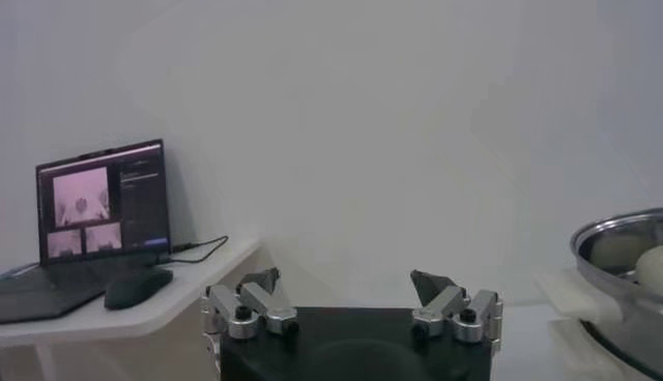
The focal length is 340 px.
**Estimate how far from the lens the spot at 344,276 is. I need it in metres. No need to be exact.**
0.73

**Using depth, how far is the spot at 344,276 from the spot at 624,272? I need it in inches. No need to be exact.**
18

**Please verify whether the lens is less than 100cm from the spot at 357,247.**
Yep

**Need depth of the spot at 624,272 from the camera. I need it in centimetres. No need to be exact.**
40

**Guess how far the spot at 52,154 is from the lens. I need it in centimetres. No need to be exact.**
86

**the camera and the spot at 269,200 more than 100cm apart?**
Nope

